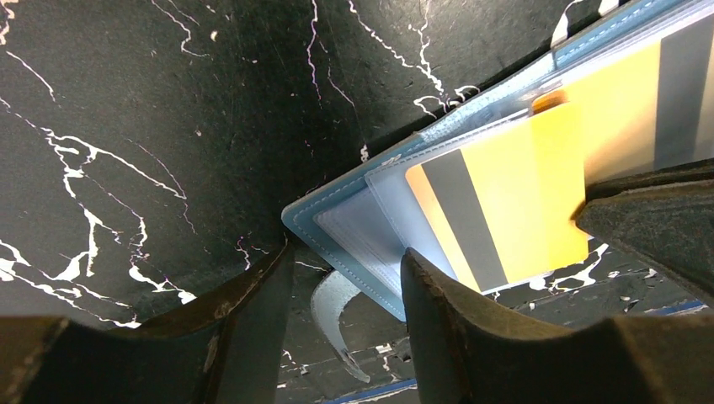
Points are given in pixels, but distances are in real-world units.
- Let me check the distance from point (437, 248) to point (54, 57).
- 13.4 cm.
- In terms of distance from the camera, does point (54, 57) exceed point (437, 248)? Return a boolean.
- False
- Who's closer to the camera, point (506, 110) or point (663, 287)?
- Point (506, 110).
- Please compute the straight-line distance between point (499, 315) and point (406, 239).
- 6.8 cm.
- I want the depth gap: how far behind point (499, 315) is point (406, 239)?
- 6.6 cm.
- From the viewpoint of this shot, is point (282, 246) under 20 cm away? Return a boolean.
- True
